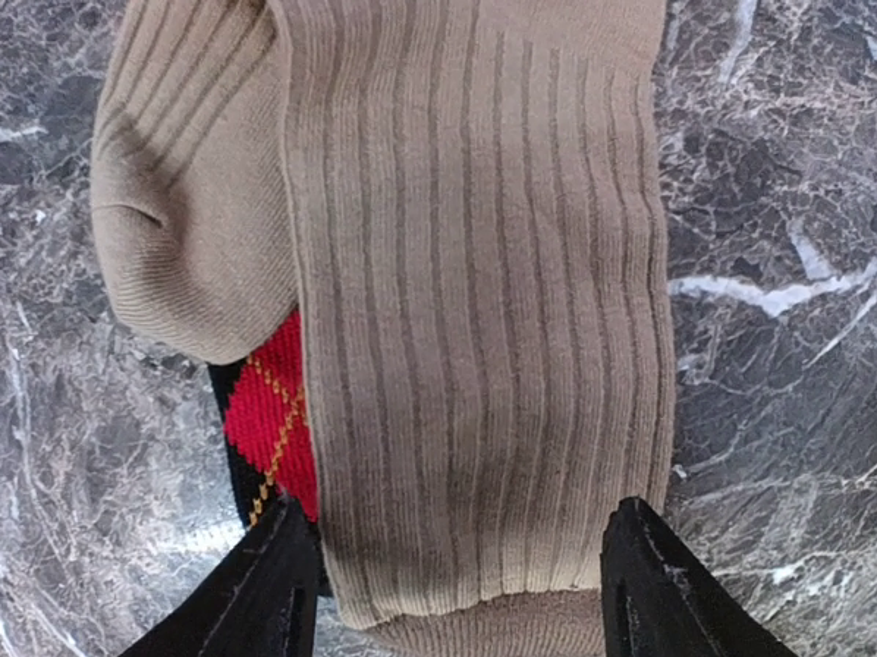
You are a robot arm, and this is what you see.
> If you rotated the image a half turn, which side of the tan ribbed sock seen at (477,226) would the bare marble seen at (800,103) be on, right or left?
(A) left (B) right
(A) left
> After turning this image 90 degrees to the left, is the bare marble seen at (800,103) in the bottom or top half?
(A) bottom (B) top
(B) top
